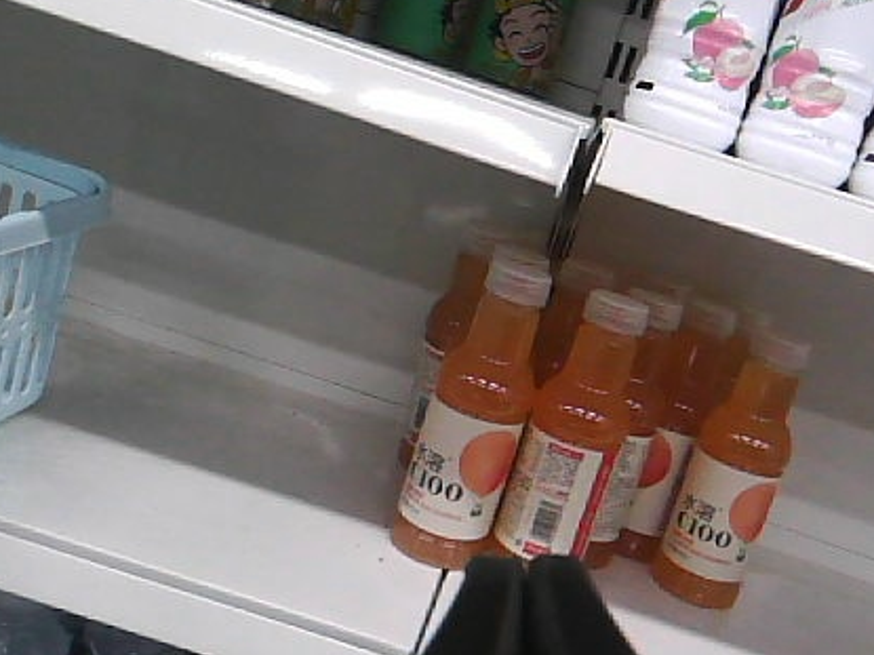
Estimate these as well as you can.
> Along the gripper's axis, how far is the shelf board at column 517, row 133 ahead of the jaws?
383 millimeters.
